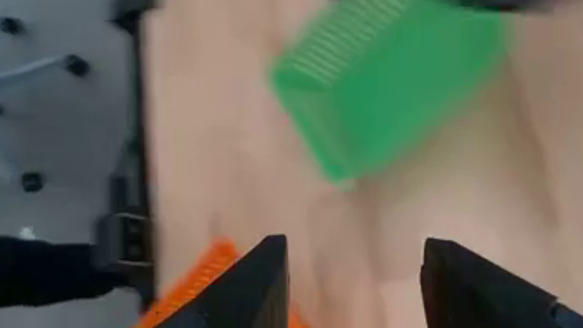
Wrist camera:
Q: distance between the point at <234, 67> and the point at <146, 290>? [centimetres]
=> Around 22.0 centimetres, point to point.
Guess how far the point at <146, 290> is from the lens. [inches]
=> I'd say 19.1 inches.
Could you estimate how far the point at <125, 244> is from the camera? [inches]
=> The depth is 17.8 inches.
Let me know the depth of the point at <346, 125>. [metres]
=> Close to 0.428 metres.
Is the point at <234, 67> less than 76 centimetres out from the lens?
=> Yes.
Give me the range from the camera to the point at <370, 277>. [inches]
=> 16.2 inches or so.
